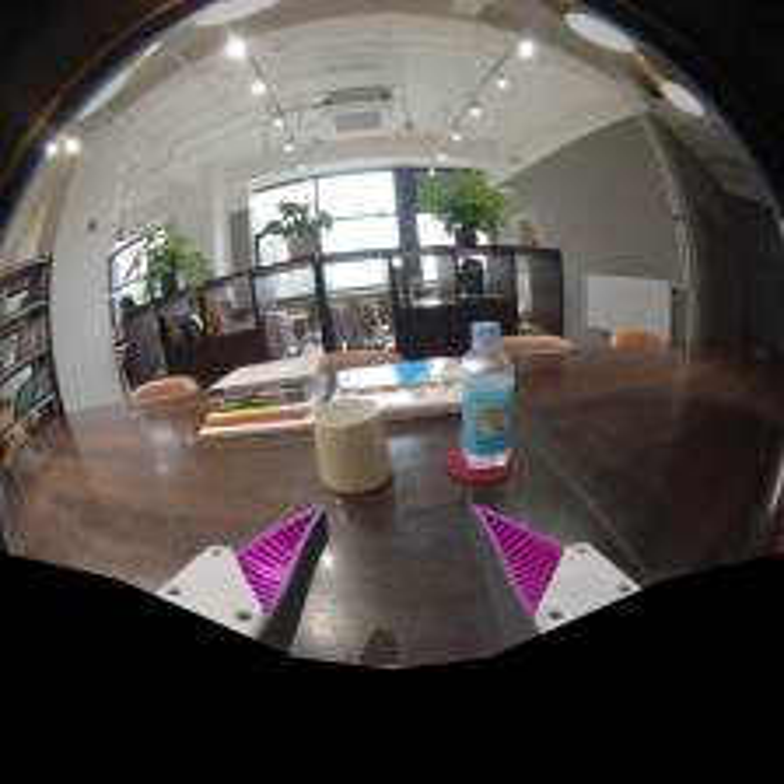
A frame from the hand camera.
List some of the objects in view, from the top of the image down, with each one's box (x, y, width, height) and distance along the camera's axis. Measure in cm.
- green potted plant: [420, 172, 84, 76]; 157.0 cm
- green potted plant: [262, 200, 70, 59]; 165.2 cm
- green potted plant: [126, 228, 84, 73]; 144.9 cm
- plastic water bottle: [462, 322, 52, 147]; 31.9 cm
- orange chair: [612, 329, 50, 17]; 98.7 cm
- orange chair: [500, 336, 74, 18]; 96.2 cm
- orange chair: [322, 350, 84, 24]; 91.4 cm
- book: [210, 350, 112, 49]; 56.5 cm
- book: [336, 357, 122, 35]; 68.3 cm
- orange chair: [130, 374, 70, 28]; 90.6 cm
- book: [206, 382, 109, 28]; 55.4 cm
- book: [332, 385, 130, 35]; 52.8 cm
- cream mug: [312, 399, 80, 95]; 32.5 cm
- red coaster: [444, 448, 70, 35]; 36.9 cm

